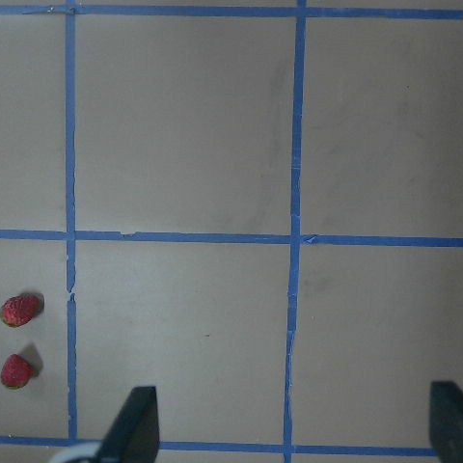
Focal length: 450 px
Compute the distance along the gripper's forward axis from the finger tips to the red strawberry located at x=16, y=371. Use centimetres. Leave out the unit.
29.7
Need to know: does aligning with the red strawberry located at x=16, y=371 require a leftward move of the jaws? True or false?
true
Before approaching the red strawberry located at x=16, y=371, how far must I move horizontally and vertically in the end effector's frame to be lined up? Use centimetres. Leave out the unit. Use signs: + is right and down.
(-26.8, 12.0)
